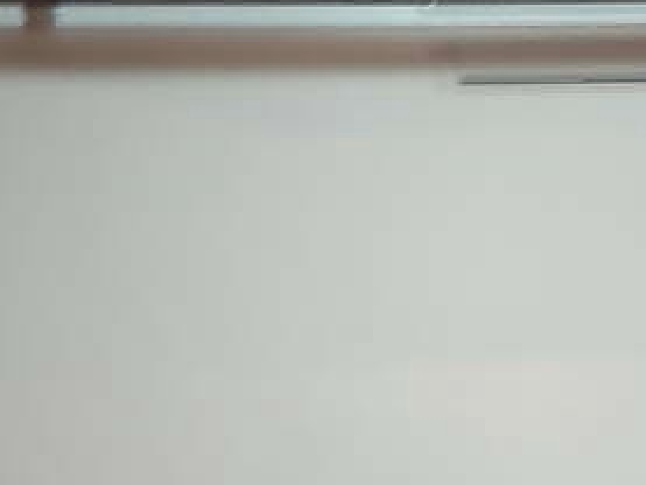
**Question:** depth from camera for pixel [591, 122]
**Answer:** 25.2 in.

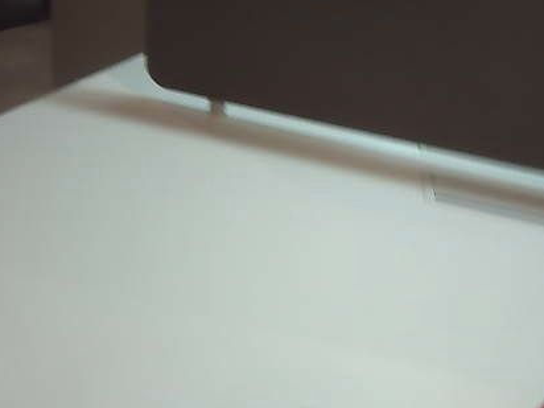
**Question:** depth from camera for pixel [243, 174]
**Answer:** 27.2 in.

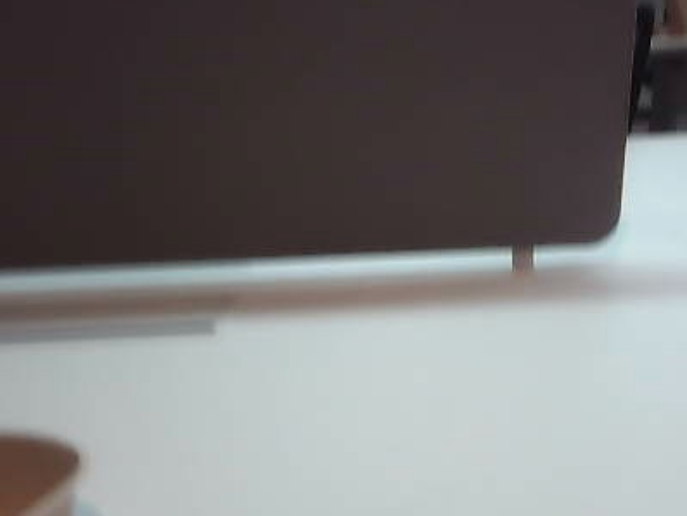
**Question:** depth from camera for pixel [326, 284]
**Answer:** 33.0 in.

